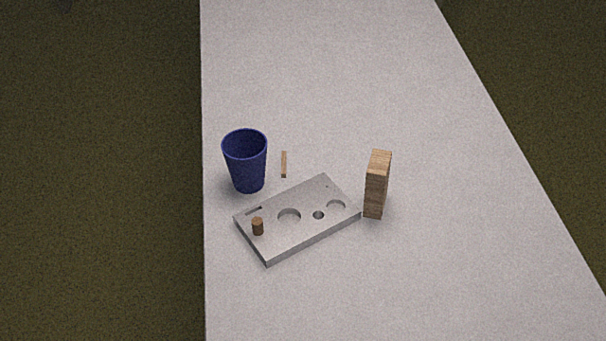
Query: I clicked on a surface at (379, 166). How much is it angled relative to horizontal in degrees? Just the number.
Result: 0
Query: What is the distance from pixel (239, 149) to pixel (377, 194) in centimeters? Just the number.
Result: 27
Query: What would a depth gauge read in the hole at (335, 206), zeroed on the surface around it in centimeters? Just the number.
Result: 1
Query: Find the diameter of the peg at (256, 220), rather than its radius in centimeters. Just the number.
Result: 2
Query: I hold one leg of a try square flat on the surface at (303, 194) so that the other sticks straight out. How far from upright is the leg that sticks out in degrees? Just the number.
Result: 0
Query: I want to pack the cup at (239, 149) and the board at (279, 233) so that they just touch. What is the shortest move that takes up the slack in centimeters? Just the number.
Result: 4
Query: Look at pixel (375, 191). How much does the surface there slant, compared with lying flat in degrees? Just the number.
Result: 90
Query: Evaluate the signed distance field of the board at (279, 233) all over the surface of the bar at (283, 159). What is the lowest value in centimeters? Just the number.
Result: 4
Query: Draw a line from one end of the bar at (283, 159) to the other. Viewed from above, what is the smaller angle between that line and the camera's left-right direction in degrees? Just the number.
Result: 89
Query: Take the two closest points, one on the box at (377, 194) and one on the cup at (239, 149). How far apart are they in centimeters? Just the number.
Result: 18
